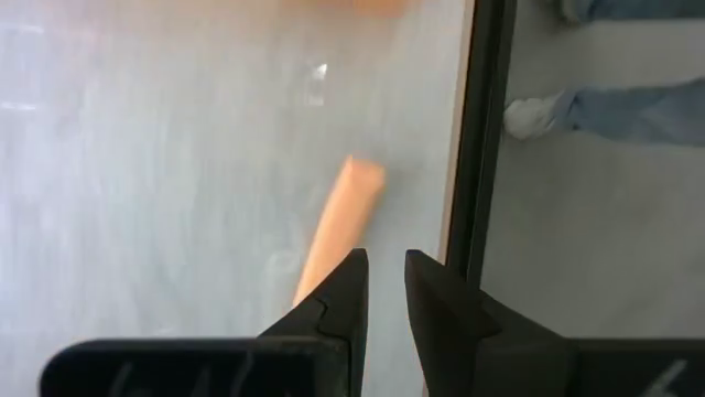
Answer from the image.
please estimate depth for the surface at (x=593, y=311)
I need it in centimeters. 94.6 cm
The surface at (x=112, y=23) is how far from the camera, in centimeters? 14.1 cm
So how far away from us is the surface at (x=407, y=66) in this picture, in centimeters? 15.9 cm
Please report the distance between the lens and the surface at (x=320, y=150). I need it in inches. 6.4 in
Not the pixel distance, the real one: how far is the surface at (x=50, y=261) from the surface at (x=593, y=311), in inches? 44.7 in
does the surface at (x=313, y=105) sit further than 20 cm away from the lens no
